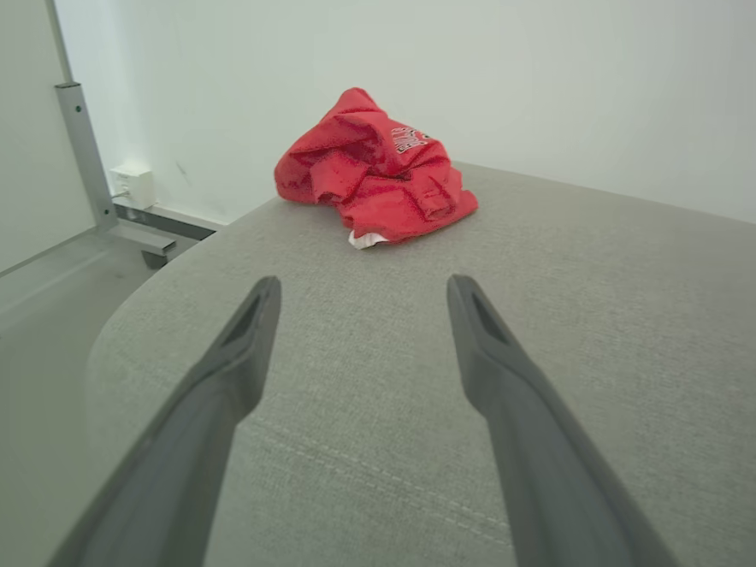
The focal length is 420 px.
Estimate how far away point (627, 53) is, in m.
0.56
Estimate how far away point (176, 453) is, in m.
0.06
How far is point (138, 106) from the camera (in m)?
0.93
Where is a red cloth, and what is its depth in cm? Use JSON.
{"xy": [365, 166], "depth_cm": 38.1}
